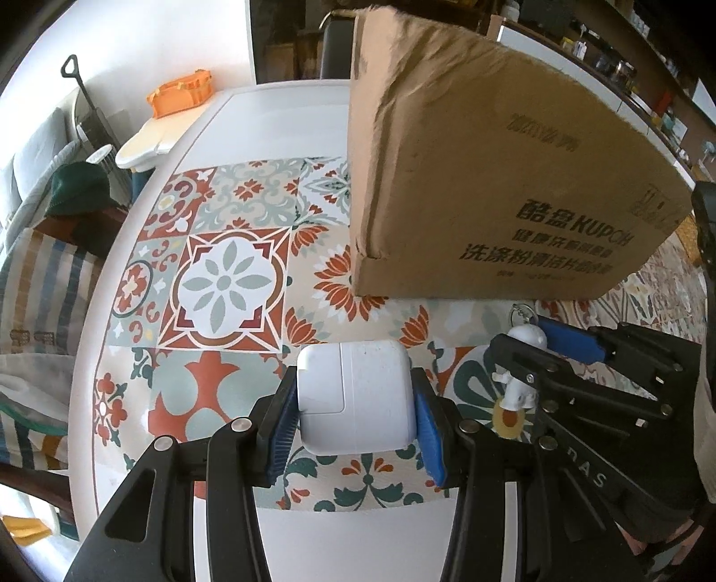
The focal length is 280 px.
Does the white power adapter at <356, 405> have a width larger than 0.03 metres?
yes

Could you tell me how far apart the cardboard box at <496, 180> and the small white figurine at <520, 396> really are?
The distance from the cardboard box at <496, 180> to the small white figurine at <520, 396> is 0.119 metres.

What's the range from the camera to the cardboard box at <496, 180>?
Measured from the camera, the cardboard box at <496, 180> is 0.086 metres away.

